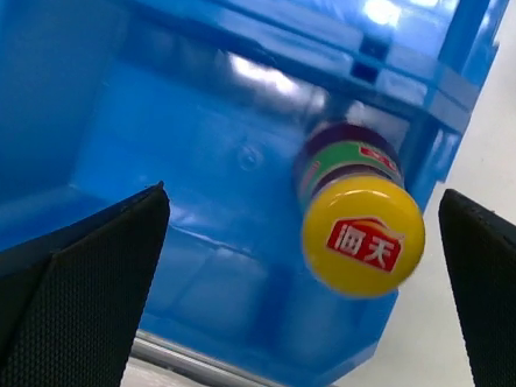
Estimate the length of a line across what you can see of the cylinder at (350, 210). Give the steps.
Physical size ≈ 2.9 cm
Edge pixels: (304, 216), (414, 202)
Size in the image = √((414 − 304)² + (216 − 202)²) = 111 px
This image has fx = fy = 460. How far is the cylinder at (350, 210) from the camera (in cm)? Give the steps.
Distance from the camera = focal length × physical size ÷ size in the image = 460 × 2.9 ÷ 111 = 12.0 cm
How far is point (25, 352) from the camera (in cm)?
7.9
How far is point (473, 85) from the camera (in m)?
0.239
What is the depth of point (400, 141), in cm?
30.6
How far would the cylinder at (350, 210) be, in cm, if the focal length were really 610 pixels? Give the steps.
Distance from the camera = focal length × physical size ÷ size in the image = 610 × 2.9 ÷ 111 = 15.9 cm
